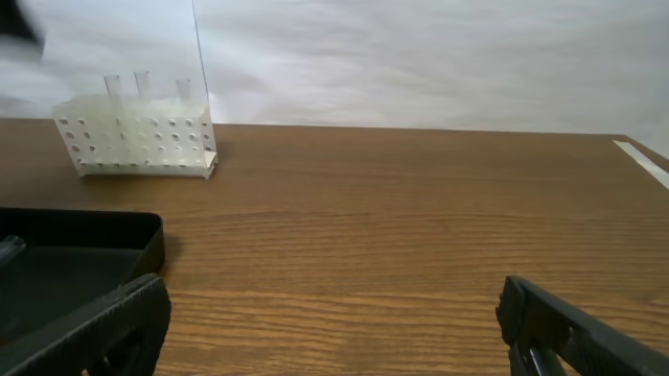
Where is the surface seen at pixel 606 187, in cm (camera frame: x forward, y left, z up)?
(48.4, -38.9, 0.6)

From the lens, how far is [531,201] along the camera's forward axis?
44.9cm

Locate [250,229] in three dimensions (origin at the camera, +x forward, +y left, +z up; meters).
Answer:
(0.380, 0.094, -0.042)

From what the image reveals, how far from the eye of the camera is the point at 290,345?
26.6 centimetres

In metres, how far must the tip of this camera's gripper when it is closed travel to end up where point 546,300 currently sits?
0.052

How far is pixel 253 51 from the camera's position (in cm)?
55.6

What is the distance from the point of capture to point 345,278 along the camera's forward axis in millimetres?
325

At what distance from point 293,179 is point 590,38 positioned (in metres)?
0.530

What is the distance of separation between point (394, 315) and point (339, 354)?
60 millimetres

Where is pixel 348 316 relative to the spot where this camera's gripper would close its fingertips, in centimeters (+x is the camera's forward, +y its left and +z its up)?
(19.2, -1.1, -7.8)

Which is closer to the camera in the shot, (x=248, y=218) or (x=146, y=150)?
(x=248, y=218)

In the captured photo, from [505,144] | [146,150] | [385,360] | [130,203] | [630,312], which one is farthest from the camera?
[505,144]

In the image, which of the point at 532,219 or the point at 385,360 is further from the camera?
the point at 532,219

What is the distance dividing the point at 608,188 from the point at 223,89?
618 millimetres

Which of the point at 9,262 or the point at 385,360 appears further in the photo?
the point at 9,262

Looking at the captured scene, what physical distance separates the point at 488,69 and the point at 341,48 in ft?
0.830

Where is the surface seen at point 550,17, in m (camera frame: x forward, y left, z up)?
(0.531, -0.338, 0.274)

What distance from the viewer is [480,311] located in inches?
11.75

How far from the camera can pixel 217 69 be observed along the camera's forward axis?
0.570 metres

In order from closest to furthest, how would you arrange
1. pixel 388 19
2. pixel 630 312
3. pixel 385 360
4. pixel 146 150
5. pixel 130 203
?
pixel 385 360, pixel 630 312, pixel 130 203, pixel 146 150, pixel 388 19

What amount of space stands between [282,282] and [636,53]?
2.222ft

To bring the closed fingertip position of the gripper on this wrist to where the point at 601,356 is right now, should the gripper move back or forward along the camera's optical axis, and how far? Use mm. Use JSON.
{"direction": "back", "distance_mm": 38}

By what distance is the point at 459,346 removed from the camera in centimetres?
27.0

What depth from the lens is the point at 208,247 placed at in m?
0.354

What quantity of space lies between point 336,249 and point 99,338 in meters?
0.292

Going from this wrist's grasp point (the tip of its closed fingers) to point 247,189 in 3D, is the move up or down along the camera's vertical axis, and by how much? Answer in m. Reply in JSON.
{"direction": "up", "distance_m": 0.032}

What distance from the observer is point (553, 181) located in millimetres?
492
